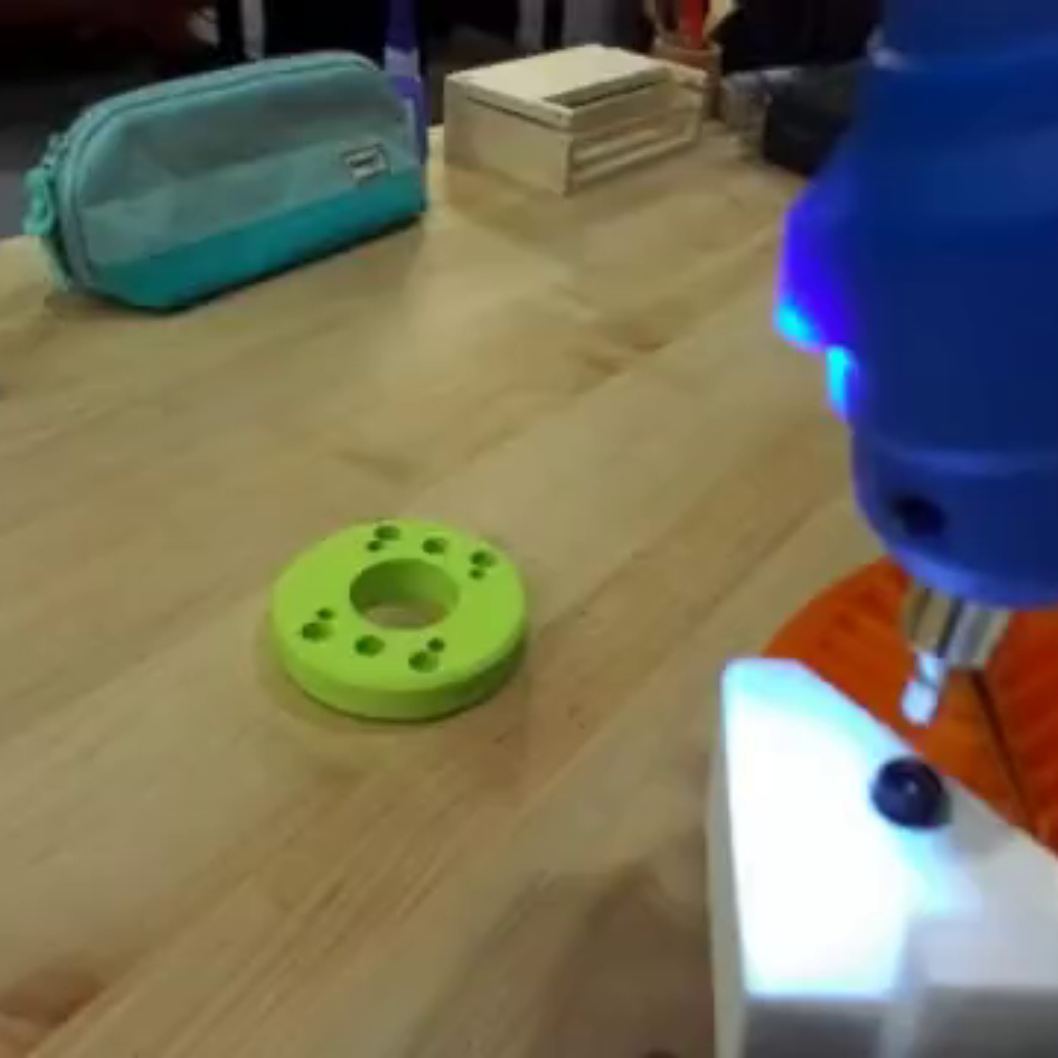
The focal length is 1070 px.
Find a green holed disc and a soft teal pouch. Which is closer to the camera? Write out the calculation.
Green holed disc: at (395, 606), depth ≈ 40.0 cm
Soft teal pouch: at (230, 171), depth ≈ 57.0 cm
Depths: 40.0 < 57.0
Closer to the camera: green holed disc
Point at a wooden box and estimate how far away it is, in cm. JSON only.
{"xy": [571, 116], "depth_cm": 72.9}
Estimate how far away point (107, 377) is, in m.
0.497
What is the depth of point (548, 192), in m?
0.758
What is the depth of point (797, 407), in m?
0.573
